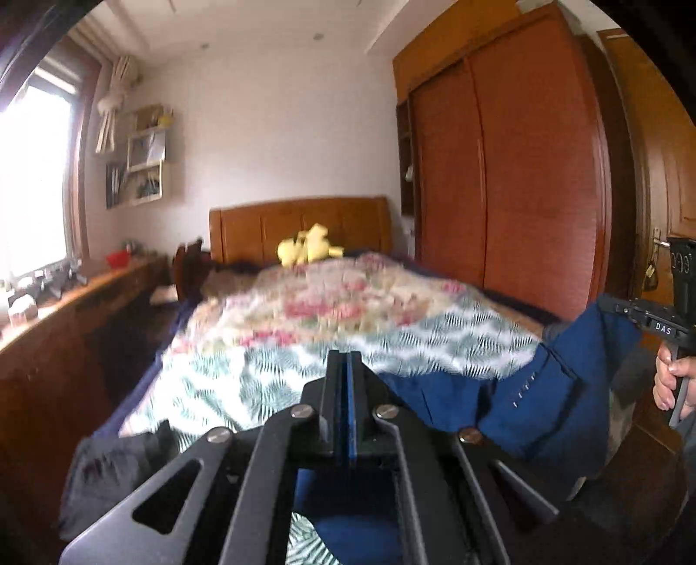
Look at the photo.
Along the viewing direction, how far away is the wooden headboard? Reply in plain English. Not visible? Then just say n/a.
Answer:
Measured from the camera, the wooden headboard is 2.00 metres away.
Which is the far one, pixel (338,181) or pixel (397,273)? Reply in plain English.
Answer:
Of pixel (338,181) and pixel (397,273), the one with the larger depth is pixel (338,181).
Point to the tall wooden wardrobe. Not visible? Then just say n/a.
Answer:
(513,174)
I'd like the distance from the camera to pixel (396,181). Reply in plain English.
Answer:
The distance between the lens and pixel (396,181) is 2.21 metres.
